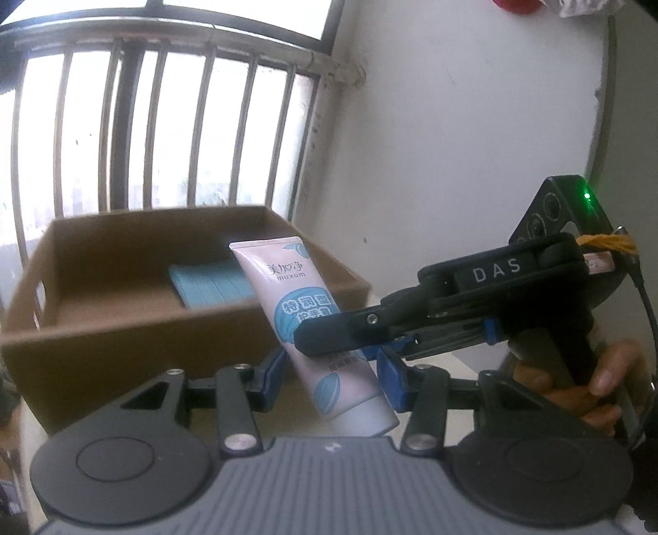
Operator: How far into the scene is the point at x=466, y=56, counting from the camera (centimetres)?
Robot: 60.8cm
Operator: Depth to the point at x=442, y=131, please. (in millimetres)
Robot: 732mm
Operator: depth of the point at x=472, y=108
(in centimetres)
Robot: 64.6cm
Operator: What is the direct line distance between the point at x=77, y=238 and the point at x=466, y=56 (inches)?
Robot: 39.7in
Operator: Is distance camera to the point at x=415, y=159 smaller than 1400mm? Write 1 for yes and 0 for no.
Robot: 1
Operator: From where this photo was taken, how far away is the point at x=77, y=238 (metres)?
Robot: 0.399m
